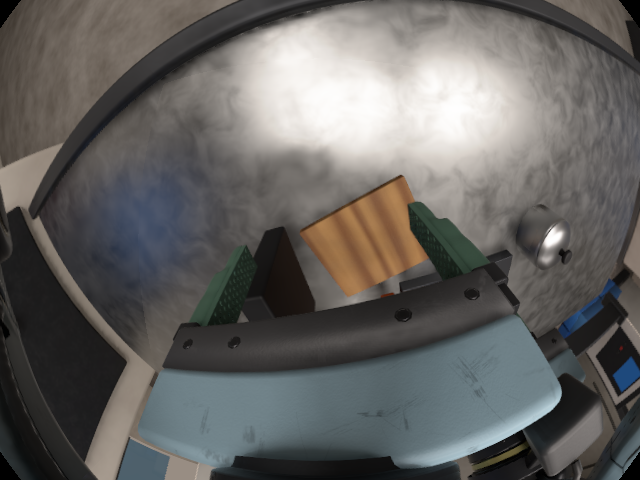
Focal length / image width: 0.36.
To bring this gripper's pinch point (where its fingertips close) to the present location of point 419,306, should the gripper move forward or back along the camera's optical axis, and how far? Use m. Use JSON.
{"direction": "back", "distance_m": 0.096}

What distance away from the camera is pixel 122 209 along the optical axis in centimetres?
34.5

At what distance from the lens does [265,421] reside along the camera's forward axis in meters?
0.04

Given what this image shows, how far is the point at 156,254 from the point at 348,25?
0.53m

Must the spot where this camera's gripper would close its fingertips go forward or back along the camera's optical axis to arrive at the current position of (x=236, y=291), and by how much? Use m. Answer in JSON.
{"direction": "back", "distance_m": 0.026}

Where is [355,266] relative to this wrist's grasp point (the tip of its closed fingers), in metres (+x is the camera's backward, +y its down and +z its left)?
(-0.233, 0.047, -0.055)

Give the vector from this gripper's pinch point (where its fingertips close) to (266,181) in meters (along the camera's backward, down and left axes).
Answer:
(-0.175, -0.084, 0.084)

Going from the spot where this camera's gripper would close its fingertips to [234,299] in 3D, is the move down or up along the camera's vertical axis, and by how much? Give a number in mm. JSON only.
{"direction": "down", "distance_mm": 36}

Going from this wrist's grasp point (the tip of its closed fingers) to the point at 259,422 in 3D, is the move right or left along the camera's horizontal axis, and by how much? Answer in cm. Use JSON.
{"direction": "left", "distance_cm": 1.8}

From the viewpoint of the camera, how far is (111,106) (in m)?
0.22

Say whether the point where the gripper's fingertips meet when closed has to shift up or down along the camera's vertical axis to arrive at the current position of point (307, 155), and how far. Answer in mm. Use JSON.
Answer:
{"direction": "up", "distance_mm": 116}

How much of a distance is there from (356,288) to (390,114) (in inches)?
11.61

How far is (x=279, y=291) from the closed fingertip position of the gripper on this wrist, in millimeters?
95

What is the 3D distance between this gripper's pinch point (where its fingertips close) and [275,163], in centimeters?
20.6

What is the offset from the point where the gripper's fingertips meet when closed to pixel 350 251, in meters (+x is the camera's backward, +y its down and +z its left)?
(-0.218, 0.021, -0.044)

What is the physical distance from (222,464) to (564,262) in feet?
1.74

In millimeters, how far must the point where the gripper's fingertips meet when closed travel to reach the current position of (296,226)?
217

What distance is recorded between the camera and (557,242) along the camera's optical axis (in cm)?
26.9

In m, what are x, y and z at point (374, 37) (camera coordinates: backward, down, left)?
(-0.220, -0.271, -0.073)

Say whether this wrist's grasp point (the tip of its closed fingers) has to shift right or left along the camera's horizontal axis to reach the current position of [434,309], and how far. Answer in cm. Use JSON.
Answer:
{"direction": "right", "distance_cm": 2.5}
